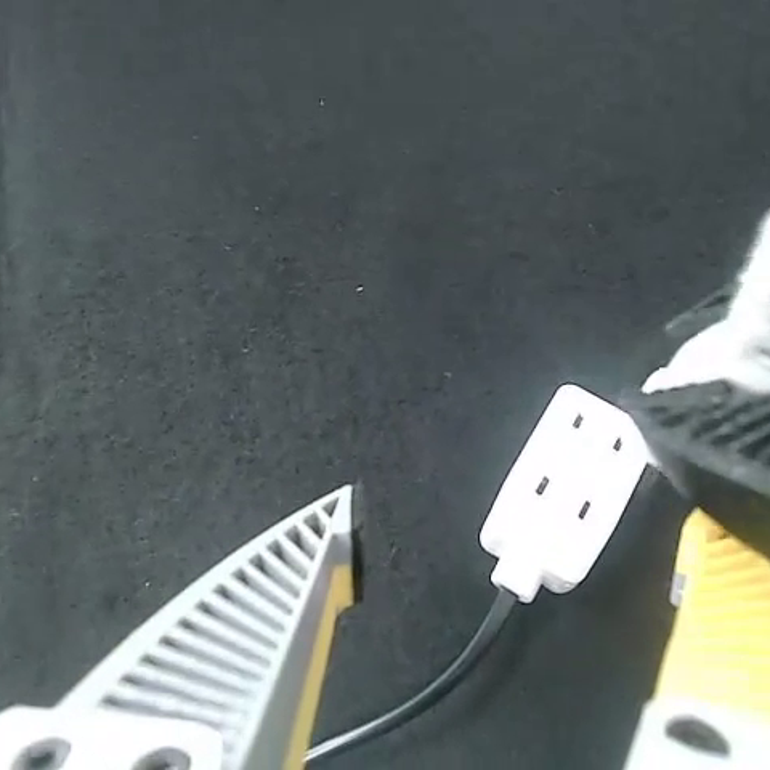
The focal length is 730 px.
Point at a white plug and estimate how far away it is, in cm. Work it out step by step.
Pixel: (567, 490)
Edges: (512, 470), (613, 529)
Size in the image = sqrt((613 - 512)^2 + (529 - 470)^2) = 117 px
Actual size ≈ 2.9 cm
Depth = focal length * actual size / size in the image = 730 * 2.9 / 117 = 18.1 cm
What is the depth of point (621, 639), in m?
0.19
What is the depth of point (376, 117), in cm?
28.3
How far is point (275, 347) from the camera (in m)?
0.24
